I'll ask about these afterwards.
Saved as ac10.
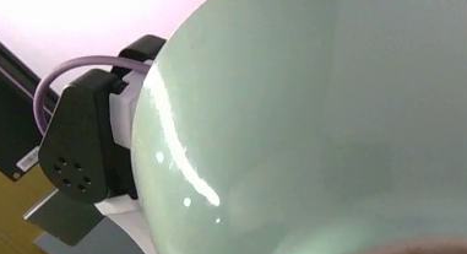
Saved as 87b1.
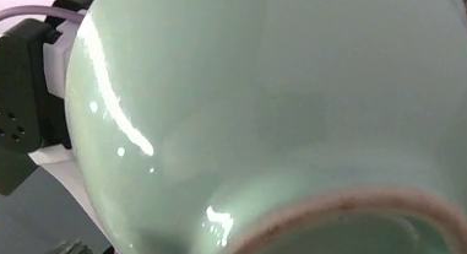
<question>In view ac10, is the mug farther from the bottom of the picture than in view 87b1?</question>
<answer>no</answer>
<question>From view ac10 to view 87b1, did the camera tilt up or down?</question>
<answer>down</answer>
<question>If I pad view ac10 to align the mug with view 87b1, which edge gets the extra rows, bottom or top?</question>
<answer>bottom</answer>
